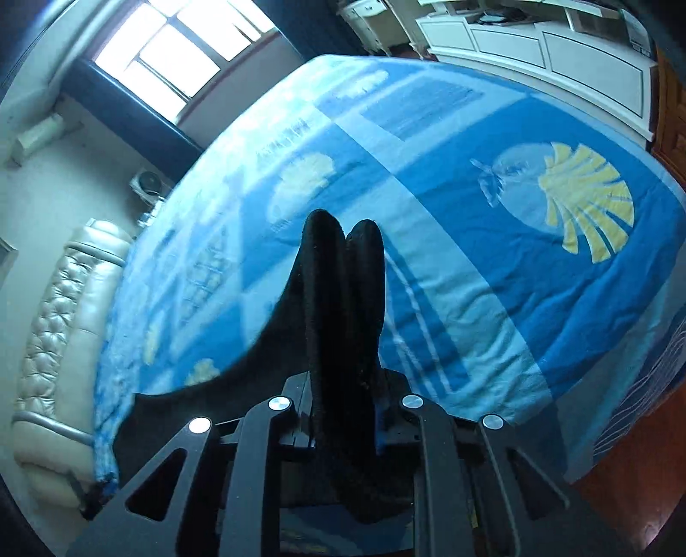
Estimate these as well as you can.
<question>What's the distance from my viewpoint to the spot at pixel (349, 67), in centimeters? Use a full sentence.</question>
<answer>The camera is separated from the spot at pixel (349, 67) by 59.5 centimeters.</answer>
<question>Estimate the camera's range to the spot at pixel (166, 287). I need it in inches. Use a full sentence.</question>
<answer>The range from the camera to the spot at pixel (166, 287) is 21.6 inches.</answer>
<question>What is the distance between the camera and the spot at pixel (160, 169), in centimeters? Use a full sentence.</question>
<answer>Seen from the camera, the spot at pixel (160, 169) lies at a depth of 222.5 centimeters.</answer>
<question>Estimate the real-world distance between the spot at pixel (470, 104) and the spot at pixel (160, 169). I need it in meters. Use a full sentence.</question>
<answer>As the crow flies, the spot at pixel (470, 104) to the spot at pixel (160, 169) is 3.209 meters.</answer>
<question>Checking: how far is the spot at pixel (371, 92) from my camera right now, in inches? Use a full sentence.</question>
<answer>Along the camera's viewing axis, the spot at pixel (371, 92) is 15.9 inches out.</answer>
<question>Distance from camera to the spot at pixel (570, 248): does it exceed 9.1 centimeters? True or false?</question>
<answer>True</answer>
